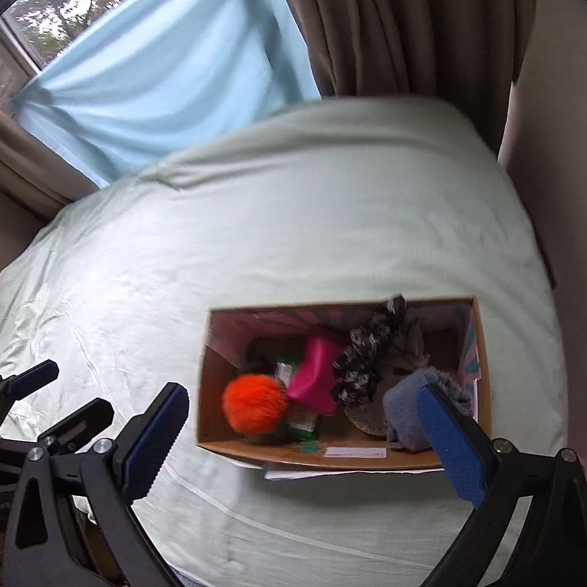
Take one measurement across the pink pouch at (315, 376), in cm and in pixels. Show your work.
Real size ~ 9.6 cm
Edges: (308, 409), (326, 329)
Apparent size = sqrt((326 - 308)**2 + (409 - 329)**2) = 82 px
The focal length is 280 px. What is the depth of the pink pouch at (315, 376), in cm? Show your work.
Depth = focal length * real size / apparent size = 280 * 9.6 / 82 = 32.8 cm
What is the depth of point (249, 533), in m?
0.302
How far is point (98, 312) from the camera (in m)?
0.563
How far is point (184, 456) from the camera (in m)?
0.380
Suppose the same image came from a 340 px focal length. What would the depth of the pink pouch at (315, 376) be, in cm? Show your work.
Depth = focal length * real size / apparent size = 340 * 9.6 / 82 = 39.8 cm
